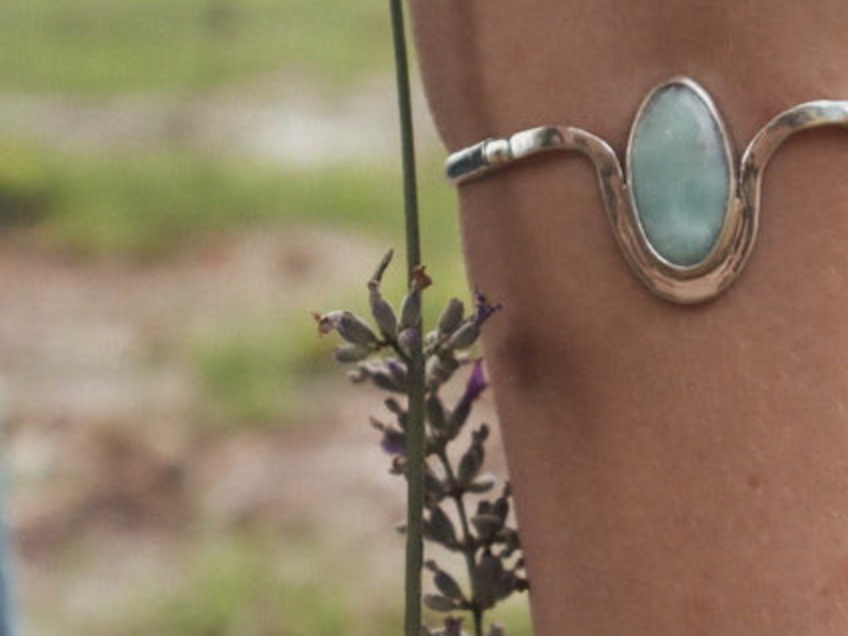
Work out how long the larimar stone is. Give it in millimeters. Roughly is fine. Looks like 26 mm.
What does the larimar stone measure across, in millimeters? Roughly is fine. Probably around 14 mm.
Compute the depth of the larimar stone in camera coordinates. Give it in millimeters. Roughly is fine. 383 mm, roughly.
